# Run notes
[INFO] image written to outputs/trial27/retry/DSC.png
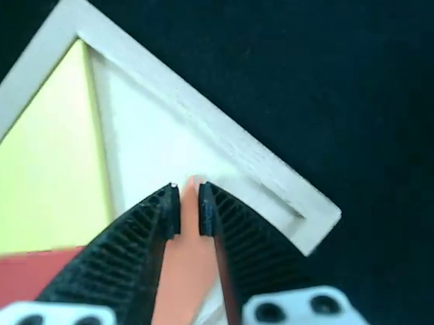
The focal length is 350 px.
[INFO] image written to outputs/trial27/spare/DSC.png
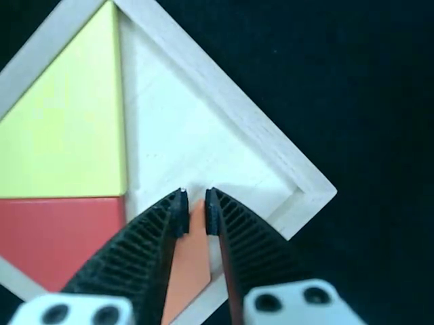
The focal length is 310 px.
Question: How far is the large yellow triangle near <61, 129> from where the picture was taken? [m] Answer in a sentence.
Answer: From the lens, the large yellow triangle near <61, 129> is about 0.122 m away.

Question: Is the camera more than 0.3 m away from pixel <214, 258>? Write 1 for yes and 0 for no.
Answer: 0

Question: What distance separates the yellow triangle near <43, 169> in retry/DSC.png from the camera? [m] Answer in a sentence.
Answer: The camera sees the yellow triangle near <43, 169> in retry/DSC.png at a depth of 0.124 m.

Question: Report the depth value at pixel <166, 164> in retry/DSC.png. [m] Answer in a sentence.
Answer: The range from the camera to pixel <166, 164> in retry/DSC.png is 0.131 m.

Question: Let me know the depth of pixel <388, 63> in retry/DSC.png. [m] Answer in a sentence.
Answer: The z-distance from the camera to pixel <388, 63> in retry/DSC.png is 0.130 m.

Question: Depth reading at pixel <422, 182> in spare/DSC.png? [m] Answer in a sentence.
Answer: Pixel <422, 182> in spare/DSC.png sits 0.139 m from the camera.

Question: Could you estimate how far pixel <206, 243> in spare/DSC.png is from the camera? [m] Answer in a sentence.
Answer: Pixel <206, 243> in spare/DSC.png is at a depth of 0.136 m.

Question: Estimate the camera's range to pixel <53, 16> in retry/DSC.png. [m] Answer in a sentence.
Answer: From where the picture was taken, pixel <53, 16> in retry/DSC.png is about 0.113 m away.

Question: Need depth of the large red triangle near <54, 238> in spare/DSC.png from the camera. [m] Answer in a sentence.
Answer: The distance from the camera to the large red triangle near <54, 238> in spare/DSC.png comes out to 0.132 m.

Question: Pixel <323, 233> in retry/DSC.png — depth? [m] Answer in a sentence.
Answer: Pixel <323, 233> in retry/DSC.png sits 0.142 m from the camera.

